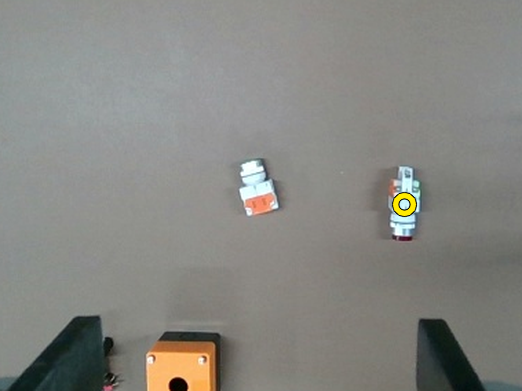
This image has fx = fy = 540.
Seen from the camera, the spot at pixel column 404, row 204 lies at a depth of 592 mm.
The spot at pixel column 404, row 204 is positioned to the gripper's right.
